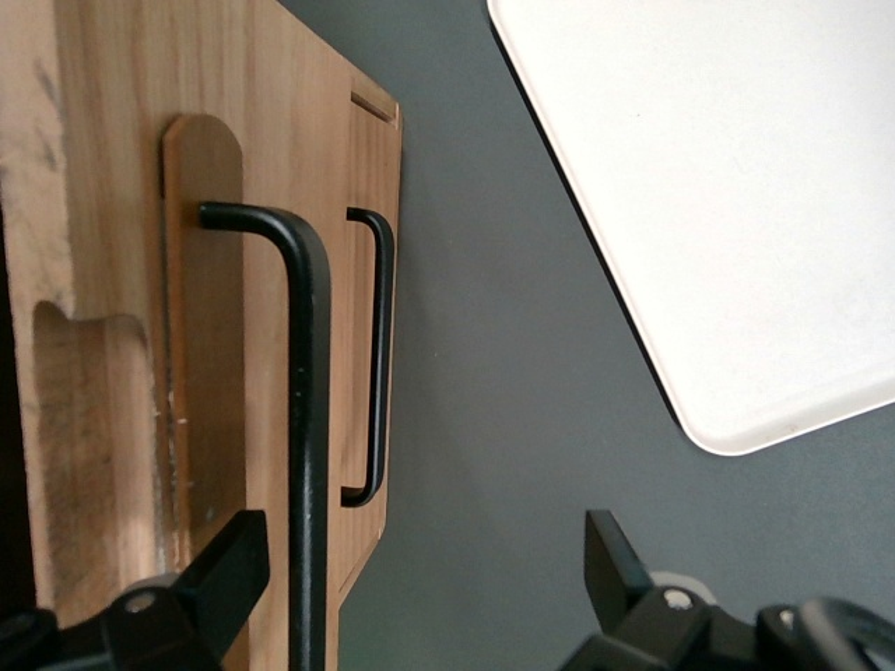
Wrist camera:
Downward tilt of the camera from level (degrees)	74
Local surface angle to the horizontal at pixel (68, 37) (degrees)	88
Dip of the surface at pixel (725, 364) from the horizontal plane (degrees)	1
